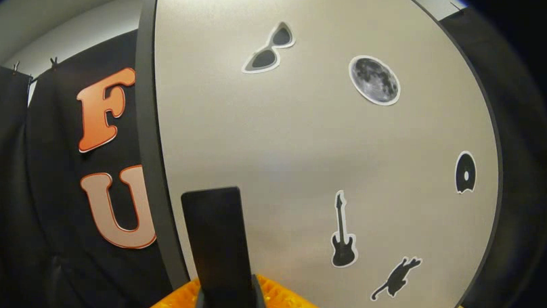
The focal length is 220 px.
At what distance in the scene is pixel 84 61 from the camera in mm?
614

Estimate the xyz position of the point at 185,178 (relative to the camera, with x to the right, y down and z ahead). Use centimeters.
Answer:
(-6.1, 1.9, 14.5)

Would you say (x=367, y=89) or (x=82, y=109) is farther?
(x=82, y=109)

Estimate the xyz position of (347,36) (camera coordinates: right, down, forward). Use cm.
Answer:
(6.6, -11.4, 15.3)

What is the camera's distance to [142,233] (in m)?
0.529

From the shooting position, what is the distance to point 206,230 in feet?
0.334

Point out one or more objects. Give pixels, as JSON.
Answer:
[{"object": "flat dark handle", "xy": [216, 237]}, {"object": "pale ceiling", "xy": [89, 2]}, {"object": "shoe cabinet door", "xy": [307, 156]}]

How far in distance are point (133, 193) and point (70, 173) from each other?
0.303m

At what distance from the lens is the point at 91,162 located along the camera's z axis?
548 millimetres

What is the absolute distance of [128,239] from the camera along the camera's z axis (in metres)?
0.522

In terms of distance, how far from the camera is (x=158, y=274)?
515 mm

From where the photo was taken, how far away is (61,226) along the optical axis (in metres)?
0.485

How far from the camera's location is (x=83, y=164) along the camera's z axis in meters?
0.544

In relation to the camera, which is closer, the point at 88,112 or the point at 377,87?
the point at 377,87

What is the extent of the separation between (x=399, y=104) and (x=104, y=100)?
32.03 inches

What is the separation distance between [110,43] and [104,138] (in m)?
0.516

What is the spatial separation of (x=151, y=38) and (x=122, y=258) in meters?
0.719

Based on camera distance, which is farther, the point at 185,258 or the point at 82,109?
the point at 82,109
